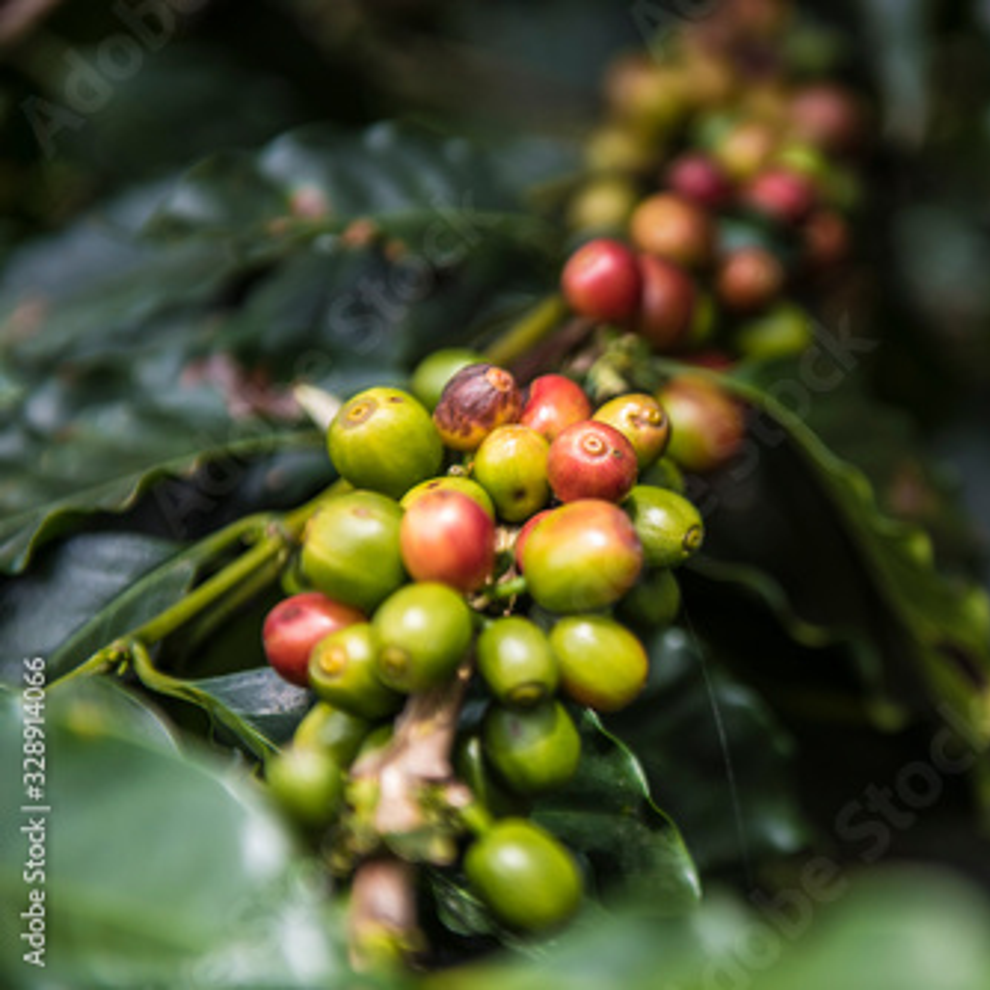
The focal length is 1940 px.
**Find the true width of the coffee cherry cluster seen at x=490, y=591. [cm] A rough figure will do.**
5

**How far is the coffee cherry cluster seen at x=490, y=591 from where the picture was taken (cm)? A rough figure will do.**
26

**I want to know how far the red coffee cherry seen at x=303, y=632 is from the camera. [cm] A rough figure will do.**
25

